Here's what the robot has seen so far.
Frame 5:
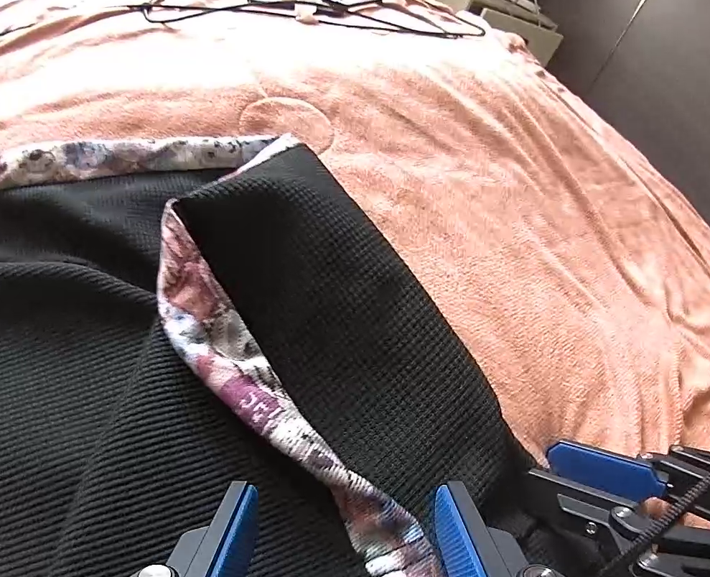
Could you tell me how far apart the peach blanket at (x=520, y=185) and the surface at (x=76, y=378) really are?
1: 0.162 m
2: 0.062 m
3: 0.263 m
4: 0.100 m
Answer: 3: 0.263 m
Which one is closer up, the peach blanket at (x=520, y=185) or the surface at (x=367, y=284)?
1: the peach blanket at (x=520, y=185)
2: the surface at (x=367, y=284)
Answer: 2: the surface at (x=367, y=284)
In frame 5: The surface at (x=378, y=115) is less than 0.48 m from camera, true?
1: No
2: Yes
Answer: 2: Yes
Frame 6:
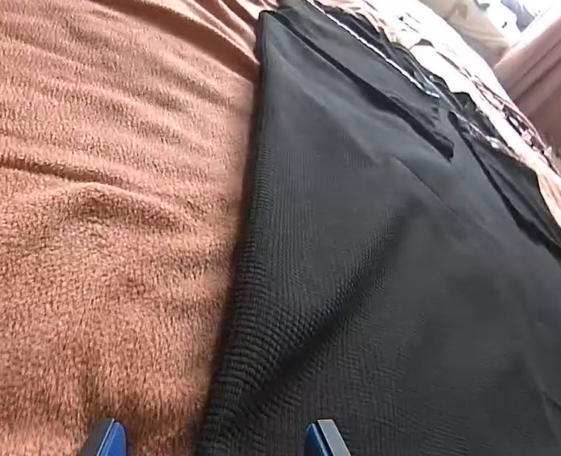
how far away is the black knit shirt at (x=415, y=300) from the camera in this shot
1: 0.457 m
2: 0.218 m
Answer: 2: 0.218 m
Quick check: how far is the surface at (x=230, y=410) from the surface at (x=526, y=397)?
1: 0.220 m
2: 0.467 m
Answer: 1: 0.220 m
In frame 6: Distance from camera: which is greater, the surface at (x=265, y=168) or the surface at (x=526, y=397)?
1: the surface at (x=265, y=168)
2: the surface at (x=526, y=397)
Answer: 2: the surface at (x=526, y=397)
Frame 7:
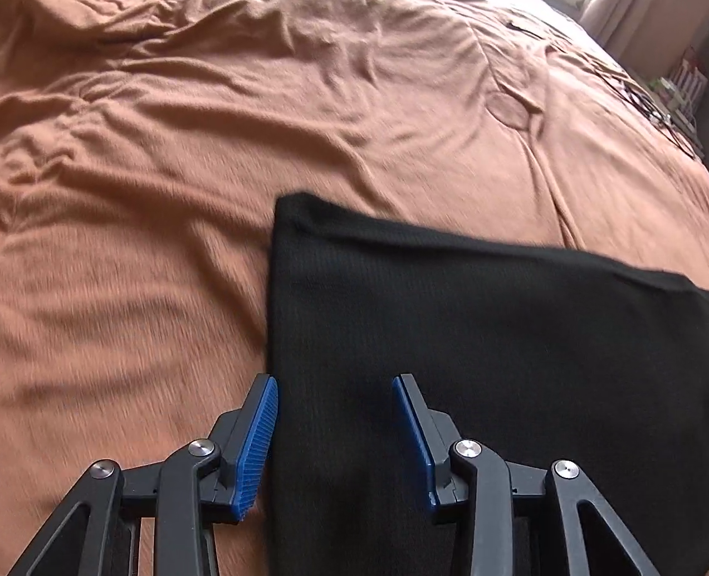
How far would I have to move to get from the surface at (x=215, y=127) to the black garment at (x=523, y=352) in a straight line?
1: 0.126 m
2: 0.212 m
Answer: 2: 0.212 m
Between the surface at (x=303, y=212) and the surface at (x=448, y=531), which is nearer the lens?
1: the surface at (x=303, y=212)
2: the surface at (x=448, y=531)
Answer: 2: the surface at (x=448, y=531)
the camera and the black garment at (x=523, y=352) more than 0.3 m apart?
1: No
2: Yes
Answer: 1: No
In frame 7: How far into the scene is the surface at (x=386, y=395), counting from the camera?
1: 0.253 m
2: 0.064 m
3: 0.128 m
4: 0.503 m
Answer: 3: 0.128 m
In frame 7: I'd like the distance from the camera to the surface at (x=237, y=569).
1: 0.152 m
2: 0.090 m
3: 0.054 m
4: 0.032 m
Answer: 2: 0.090 m
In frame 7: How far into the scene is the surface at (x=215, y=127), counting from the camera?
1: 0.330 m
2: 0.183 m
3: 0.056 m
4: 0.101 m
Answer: 2: 0.183 m
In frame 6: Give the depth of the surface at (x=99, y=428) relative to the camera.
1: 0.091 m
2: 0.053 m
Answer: 1: 0.091 m
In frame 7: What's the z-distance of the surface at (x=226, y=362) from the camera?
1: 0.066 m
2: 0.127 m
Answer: 2: 0.127 m
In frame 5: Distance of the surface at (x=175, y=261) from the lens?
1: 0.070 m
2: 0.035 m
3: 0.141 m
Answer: 3: 0.141 m
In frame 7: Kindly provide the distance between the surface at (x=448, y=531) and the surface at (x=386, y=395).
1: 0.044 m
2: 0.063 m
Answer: 2: 0.063 m
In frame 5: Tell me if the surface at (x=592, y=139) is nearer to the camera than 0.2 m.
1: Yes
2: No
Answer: 2: No
